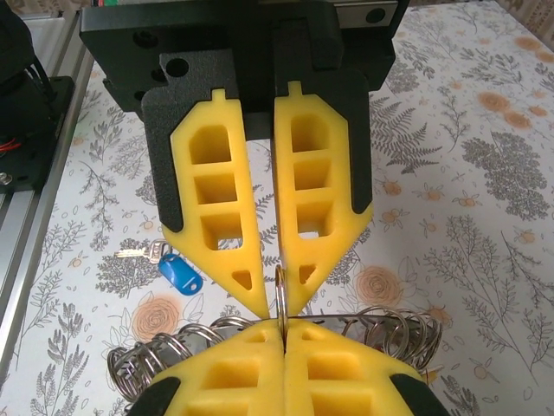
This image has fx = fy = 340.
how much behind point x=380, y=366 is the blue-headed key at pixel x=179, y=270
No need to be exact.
24 cm
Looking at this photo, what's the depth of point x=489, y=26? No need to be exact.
57 cm
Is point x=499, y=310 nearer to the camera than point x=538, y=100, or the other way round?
Point x=499, y=310
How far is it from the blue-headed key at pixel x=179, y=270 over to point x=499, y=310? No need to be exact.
28 cm
